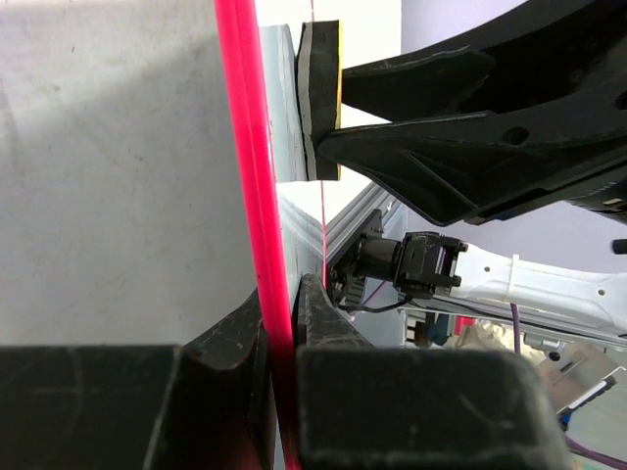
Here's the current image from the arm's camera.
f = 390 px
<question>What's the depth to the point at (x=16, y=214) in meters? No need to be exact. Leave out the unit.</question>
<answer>0.18</answer>
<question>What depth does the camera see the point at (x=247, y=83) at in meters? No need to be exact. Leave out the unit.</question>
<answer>0.07</answer>
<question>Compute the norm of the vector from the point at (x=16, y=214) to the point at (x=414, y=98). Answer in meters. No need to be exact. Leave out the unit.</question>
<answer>0.20</answer>
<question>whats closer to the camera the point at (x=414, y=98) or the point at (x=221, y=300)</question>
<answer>point at (x=414, y=98)</answer>
